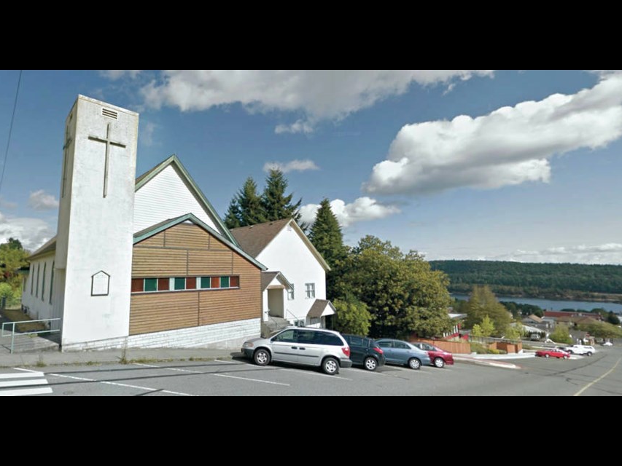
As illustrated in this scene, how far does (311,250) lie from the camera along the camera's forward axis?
29.9 meters

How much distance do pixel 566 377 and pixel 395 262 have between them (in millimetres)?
14965

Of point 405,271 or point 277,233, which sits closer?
point 277,233

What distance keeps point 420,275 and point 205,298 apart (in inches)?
815

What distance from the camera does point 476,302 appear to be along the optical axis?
63198 mm

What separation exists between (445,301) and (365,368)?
18244mm

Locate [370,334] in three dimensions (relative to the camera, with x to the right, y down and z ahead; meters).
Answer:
(5.77, 9.94, 32.79)

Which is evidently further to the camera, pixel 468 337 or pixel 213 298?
pixel 468 337

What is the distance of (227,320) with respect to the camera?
1806 cm

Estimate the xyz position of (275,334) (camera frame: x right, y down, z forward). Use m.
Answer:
(-1.36, 3.98, 13.14)

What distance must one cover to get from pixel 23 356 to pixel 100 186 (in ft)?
21.1

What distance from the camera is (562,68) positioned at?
2851mm

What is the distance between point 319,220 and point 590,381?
30.8m

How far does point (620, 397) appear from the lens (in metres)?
2.26

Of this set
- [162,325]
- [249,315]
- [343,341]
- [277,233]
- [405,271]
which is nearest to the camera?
[343,341]

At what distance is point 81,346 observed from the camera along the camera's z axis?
1247cm

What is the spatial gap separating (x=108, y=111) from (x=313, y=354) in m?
12.8

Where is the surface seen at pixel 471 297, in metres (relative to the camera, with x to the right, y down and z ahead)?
(31.97, 12.89, 66.88)

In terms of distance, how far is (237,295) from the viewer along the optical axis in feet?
61.6

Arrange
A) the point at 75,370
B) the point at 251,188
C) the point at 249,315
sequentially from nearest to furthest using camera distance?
the point at 75,370, the point at 249,315, the point at 251,188

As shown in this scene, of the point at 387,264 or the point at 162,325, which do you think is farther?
the point at 387,264

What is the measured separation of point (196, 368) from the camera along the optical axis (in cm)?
1139

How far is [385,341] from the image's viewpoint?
18.7 m
